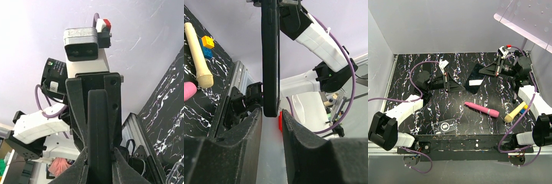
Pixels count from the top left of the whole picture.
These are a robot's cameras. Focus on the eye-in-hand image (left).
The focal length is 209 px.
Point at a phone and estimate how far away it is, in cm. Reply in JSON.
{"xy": [98, 121], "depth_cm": 12.0}
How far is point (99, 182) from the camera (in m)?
0.10
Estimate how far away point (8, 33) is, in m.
0.72
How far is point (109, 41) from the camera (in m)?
0.27
